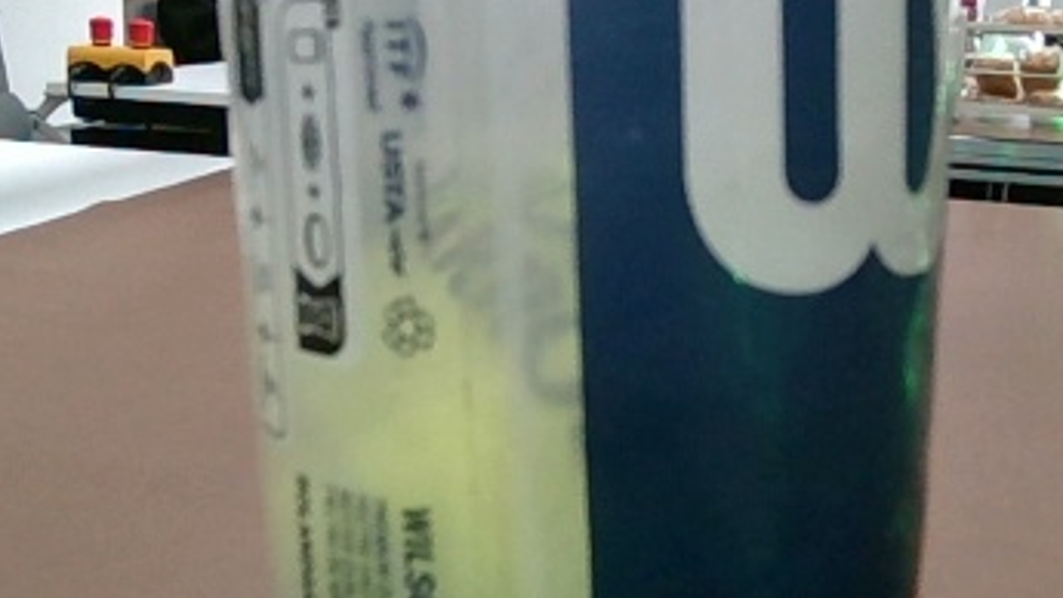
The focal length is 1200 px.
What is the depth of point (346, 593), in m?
0.098
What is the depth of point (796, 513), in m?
0.095
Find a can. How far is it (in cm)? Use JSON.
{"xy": [596, 248], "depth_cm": 8.8}
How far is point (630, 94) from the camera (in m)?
0.086
